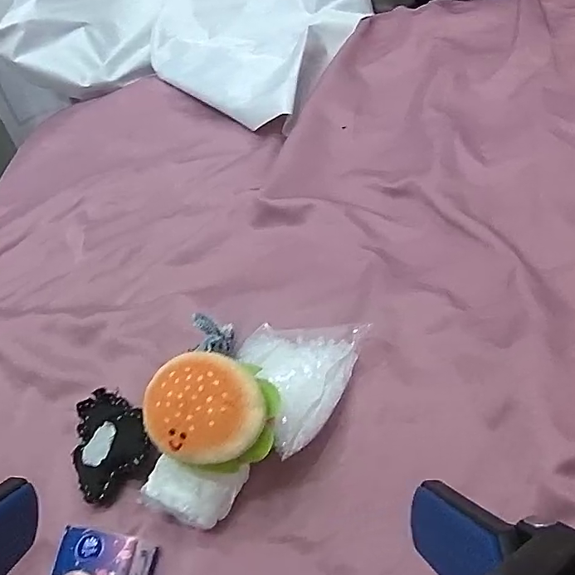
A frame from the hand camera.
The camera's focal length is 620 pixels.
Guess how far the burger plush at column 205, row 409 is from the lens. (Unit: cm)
26 centimeters.
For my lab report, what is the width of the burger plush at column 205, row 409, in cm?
6 centimeters.
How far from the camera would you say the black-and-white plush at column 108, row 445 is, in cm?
33 centimeters.
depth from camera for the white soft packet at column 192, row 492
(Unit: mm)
275 millimeters.
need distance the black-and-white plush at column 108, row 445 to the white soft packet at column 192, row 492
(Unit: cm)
8 centimeters.
